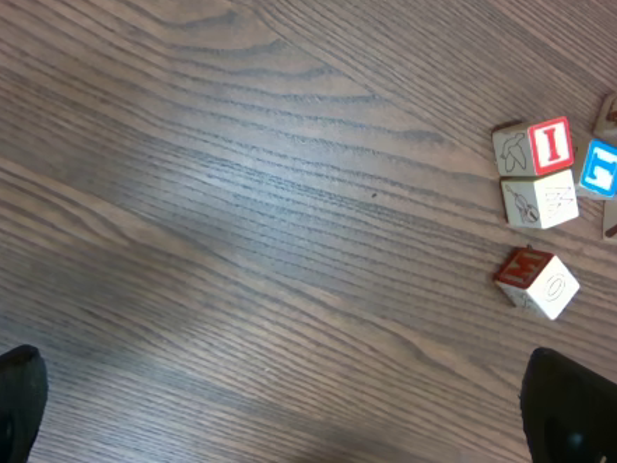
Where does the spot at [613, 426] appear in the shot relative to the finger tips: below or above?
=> Below.
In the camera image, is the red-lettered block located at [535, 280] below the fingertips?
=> No.
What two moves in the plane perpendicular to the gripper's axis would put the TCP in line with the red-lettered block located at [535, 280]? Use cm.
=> Right by 16 cm / down by 9 cm.
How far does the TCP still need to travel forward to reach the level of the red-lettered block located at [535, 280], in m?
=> Around 0.16 m.
